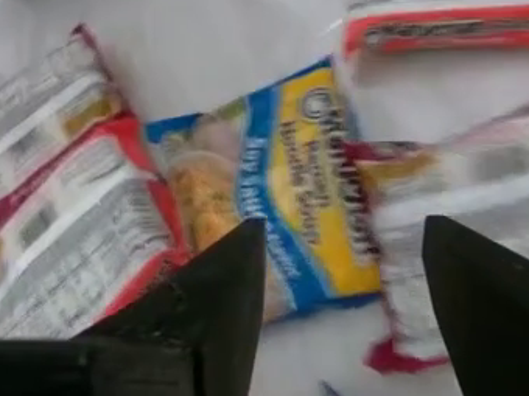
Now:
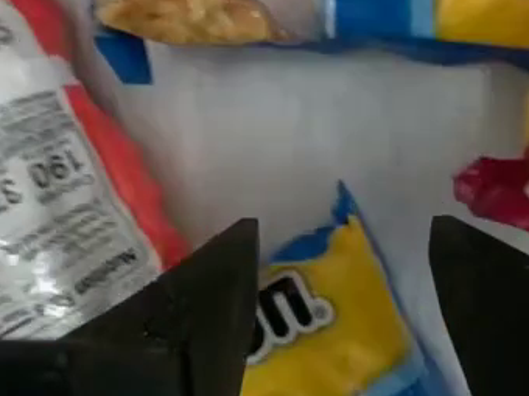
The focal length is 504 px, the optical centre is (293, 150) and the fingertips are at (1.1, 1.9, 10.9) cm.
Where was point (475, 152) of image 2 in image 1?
[369, 343]
